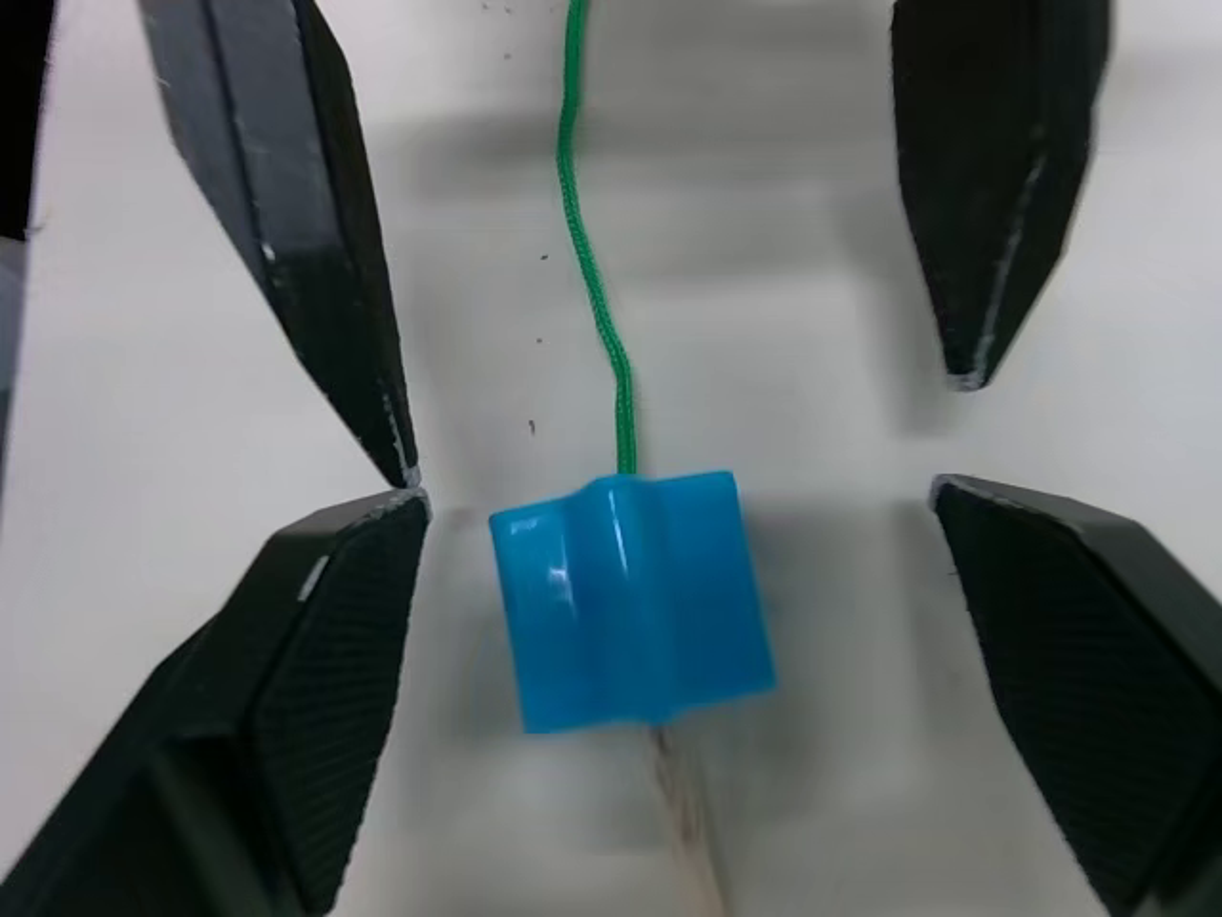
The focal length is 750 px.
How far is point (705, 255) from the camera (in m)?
0.134
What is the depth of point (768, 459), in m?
0.123
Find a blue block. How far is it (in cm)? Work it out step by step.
Pixel: (631, 593)
Edge pixels: (605, 478), (654, 723)
Size in pixels = sqrt((654 - 605)^2 + (723 - 478)^2) = 250 px
Physical size ≈ 3.1 cm
Distance from the camera = focal length * physical size / size in pixels = 750 * 3.1 / 250 = 9.3 cm
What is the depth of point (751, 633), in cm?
9.7
